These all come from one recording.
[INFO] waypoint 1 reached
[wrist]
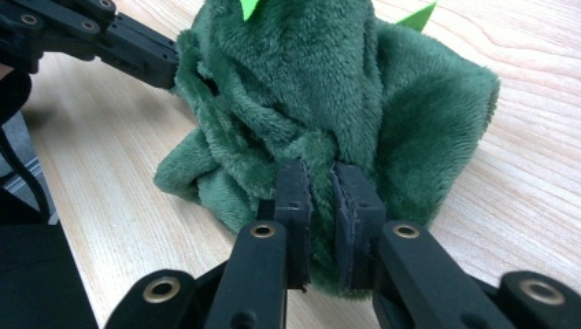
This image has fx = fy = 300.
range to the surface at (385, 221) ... 7.2 cm
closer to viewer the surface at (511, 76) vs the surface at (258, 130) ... the surface at (258, 130)
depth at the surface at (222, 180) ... 12.1 cm
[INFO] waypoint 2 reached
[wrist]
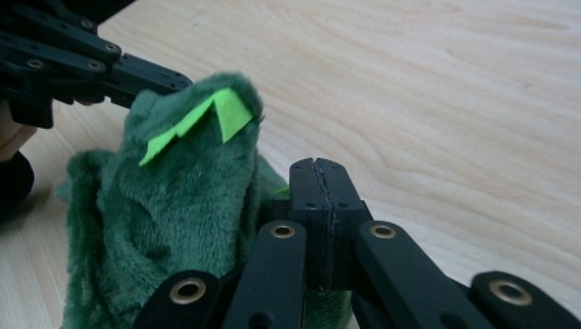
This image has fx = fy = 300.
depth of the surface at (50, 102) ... 14.1 cm
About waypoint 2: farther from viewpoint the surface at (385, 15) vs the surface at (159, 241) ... the surface at (385, 15)
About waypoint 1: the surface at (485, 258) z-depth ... 11.5 cm
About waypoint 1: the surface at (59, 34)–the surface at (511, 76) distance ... 22.6 cm
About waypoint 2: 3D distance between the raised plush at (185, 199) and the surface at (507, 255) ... 14.2 cm
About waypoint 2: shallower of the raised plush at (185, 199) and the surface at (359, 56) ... the raised plush at (185, 199)
